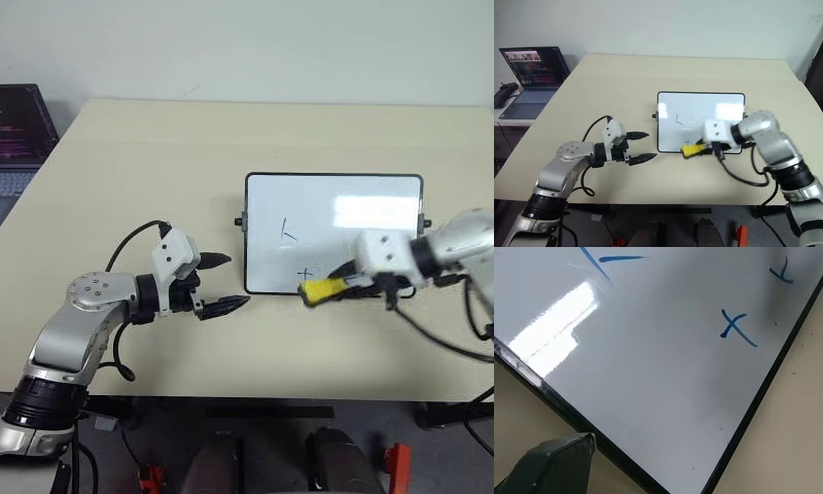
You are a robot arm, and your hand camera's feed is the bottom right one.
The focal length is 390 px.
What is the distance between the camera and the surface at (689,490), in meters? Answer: It's roughly 0.125 m from the lens.
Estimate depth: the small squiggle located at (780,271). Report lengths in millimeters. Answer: Estimated at 203 mm.
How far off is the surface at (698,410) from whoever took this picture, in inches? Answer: 5.6 in from the camera.
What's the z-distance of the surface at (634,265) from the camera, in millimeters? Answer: Maybe 153 mm.
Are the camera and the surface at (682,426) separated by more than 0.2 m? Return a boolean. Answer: false
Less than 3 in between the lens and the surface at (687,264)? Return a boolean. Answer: false
